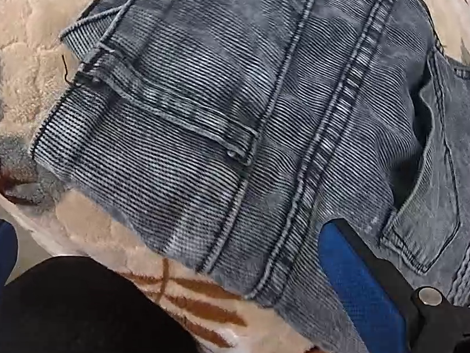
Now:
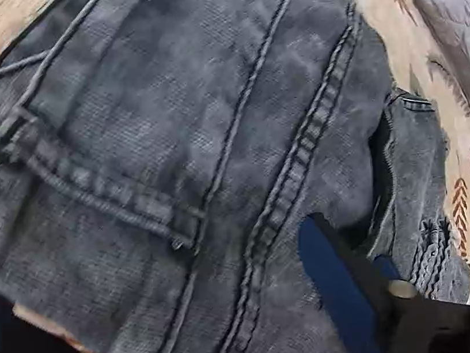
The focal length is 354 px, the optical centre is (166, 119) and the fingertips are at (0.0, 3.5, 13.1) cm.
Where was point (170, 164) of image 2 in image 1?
[227, 88]
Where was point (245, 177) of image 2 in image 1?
[295, 108]
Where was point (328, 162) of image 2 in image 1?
[373, 99]
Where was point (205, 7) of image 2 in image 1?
out of view
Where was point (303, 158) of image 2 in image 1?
[349, 95]
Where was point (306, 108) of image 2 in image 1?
[349, 54]
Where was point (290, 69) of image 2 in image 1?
[333, 21]
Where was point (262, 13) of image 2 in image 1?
out of view
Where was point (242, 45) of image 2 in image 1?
out of view
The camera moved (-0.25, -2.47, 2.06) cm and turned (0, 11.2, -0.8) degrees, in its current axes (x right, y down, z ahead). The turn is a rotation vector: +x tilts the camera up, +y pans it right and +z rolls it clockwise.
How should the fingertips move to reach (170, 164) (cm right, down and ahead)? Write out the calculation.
In image 1: (227, 88)
Lens distortion: small
Without the rotation = (227, 88) rotated by (0, -11.2, 0.8) degrees = (158, 89)
Parallax in y = 89 - 164 = -75 px
Pixels from centre = 89 - 119 = -30 px
Depth = (focal length * move down - pixels from centre * move ahead) / parallax = (354 * (-2.47) - (-30) * 2.06) / (-75) = (-874.38 - (-61.8)) / (-75) = -812.58 / (-75) = 10.8 cm
Right of the camera = (x - centre x) * depth / focal length = (170 - 166) * 10.8 / 354 = 0.1 cm
Down from the camera = (y - centre y) * depth / focal length = (164 - 119) * 10.8 / 354 = 1.4 cm
From the fingertips = (right, down, depth) - fingertips = (0.1, 1.4, 10.8) - (0.0, 3.5, 13.1) = (0.1, -2.1, -2.3) cm
If I closed now, would that point be between the fingertips? no
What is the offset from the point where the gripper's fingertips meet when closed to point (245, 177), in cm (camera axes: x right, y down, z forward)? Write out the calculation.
In image 1: (295, 108)
Lens distortion: small
Without the rotation = (295, 108) rotated by (0, -11.2, 0.8) degrees = (221, 110)
Parallax in y = 110 - 177 = -67 px
Pixels from centre = 110 - 119 = -9 px
Depth = (focal length * move down - pixels from centre * move ahead) / parallax = (354 * (-2.47) - (-9) * 2.06) / (-67) = (-874.38 - (-18.54)) / (-67) = -855.84 / (-67) = 12.8 cm
Right of the camera = (x - centre x) * depth / focal length = (245 - 166) * 12.8 / 354 = 2.9 cm
Down from the camera = (y - centre y) * depth / focal length = (177 - 119) * 12.8 / 354 = 2.1 cm
From the fingertips = (right, down, depth) - fingertips = (2.9, 2.1, 12.8) - (0.0, 3.5, 13.1) = (2.9, -1.4, -0.3) cm
If I closed now, would that point be between the fingertips? maybe
